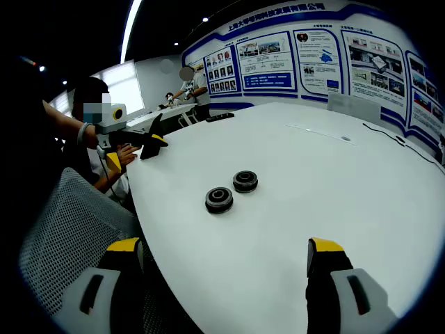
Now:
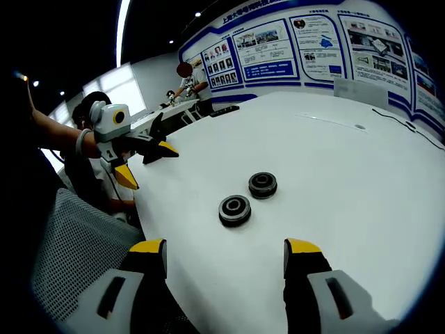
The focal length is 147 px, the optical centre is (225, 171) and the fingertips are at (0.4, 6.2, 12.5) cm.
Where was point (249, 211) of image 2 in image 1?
[231, 200]
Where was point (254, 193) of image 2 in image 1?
[237, 187]
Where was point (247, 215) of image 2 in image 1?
[229, 203]
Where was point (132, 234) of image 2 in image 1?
[126, 215]
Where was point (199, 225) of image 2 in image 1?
[187, 210]
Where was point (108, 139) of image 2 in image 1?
[107, 132]
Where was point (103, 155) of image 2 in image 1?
[99, 144]
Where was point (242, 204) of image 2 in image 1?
[225, 194]
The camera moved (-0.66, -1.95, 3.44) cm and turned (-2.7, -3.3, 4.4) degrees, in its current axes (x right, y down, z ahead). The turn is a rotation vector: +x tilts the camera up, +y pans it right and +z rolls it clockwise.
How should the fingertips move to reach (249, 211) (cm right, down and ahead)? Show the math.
In image 1: (231, 200)
Lens distortion: small
With the camera's turn undone = (231, 200) rotated by (2.7, 3.3, -4.4) degrees = (241, 192)
Shift in y = 192 − 211 = -19 px
Pixels from centre = 192 − 171 = 21 px
Depth = (focal length × move down − pixels from centre × move ahead) / shift = (147 × (-1.95) − 21 × 3.44) / (-19) = (-286.65 − 72.24) / (-19) = -358.89 / (-19) = 18.9 cm
Right of the camera ≈ 3.3 cm
Down from the camera ≈ 5.2 cm
From the fingertips = (right, down, depth) − fingertips = (3.3, 5.2, 18.9) − (0.4, 6.2, 12.5) = (2.9, -1.0, 6.4) cm
Would closing now pinch that exact spot? no
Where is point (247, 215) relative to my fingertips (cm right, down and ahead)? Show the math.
In image 1: (229, 203)
Lens distortion: small
With the camera's turn undone = (229, 203) rotated by (2.7, 3.3, -4.4) degrees = (240, 195)
Shift in y = 195 − 215 = -20 px
Pixels from centre = 195 − 171 = 24 px
Depth = (focal length × move down − pixels from centre × move ahead) / shift = (147 × (-1.95) − 24 × 3.44) / (-20) = (-286.65 − 82.56) / (-20) = -369.21 / (-20) = 18.5 cm
Right of the camera ≈ 2.9 cm
Down from the camera ≈ 5.7 cm
From the fingertips = (right, down, depth) − fingertips = (2.9, 5.7, 18.5) − (0.4, 6.2, 12.5) = (2.5, -0.5, 6.0) cm
Would closing now pinch that exact spot? no
